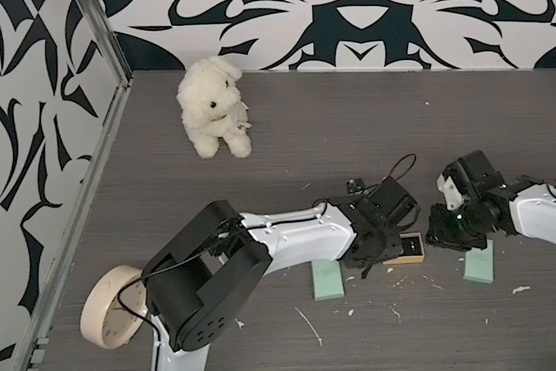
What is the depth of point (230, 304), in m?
0.48
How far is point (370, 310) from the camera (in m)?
0.87
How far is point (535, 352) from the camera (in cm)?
83.0
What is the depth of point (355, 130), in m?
1.13
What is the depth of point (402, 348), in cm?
83.4
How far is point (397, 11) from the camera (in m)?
1.14
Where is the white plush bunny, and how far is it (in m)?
(212, 110), 0.945 m
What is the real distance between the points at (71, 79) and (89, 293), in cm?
48.9
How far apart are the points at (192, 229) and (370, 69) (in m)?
0.81
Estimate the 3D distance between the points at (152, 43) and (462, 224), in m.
0.84
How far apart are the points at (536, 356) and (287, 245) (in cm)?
54.0
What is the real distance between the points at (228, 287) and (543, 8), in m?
0.96
